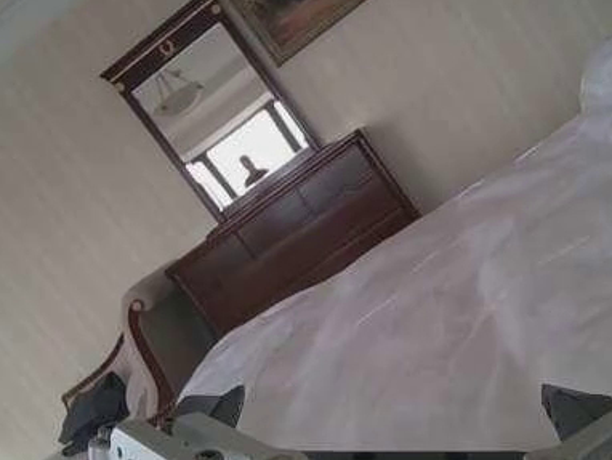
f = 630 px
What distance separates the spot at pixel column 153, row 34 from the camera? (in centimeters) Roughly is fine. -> roughly 331 centimeters
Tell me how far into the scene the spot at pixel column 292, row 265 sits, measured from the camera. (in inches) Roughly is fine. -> roughly 118 inches
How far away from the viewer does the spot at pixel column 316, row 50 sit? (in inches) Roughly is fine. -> roughly 130 inches
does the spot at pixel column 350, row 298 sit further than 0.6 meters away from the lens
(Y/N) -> Y
